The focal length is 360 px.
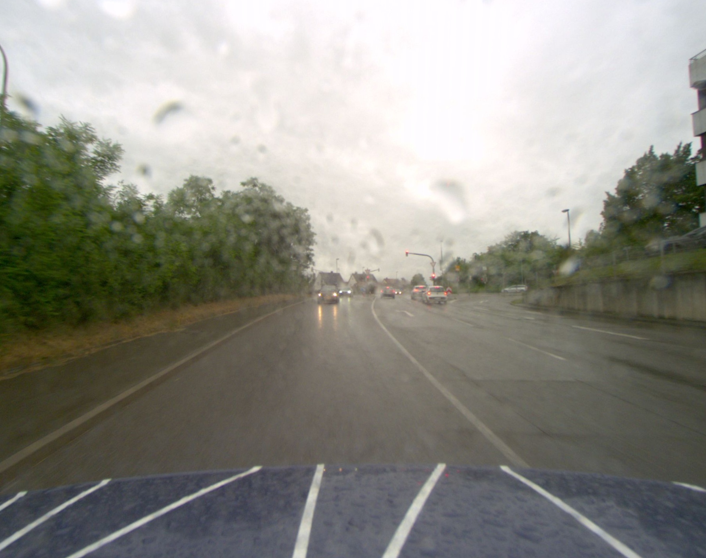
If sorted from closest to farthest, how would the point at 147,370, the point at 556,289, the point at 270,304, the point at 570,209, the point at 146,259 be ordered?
the point at 147,370 → the point at 146,259 → the point at 556,289 → the point at 270,304 → the point at 570,209

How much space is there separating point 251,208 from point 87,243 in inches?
820

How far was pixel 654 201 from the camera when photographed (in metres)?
28.1

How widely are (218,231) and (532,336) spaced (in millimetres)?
16399

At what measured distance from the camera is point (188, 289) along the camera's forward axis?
14.6 m

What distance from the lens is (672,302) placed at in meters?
13.9

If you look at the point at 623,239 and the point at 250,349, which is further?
the point at 623,239

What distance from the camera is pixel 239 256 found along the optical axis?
2257cm

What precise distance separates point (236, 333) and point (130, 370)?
15.3ft

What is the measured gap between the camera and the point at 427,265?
163 ft

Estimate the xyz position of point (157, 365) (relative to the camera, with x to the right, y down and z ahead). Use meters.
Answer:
(-3.86, 1.68, 6.62)

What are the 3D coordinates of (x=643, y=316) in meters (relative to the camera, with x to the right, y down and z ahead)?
(11.22, 1.49, 15.13)

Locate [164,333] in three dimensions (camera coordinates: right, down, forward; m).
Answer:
(-5.88, 1.68, 10.52)

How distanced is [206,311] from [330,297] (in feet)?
50.4

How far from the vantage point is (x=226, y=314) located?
56.4 feet

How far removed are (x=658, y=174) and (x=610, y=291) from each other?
60.8 feet

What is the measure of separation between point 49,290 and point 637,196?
119 feet

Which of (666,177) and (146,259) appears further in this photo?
(666,177)

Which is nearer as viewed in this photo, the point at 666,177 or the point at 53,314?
the point at 53,314

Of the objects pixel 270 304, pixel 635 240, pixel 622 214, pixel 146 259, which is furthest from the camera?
pixel 622 214

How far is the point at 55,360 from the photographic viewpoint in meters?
6.29

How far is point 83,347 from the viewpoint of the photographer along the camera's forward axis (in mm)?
7336

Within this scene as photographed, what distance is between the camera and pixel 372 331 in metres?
12.2
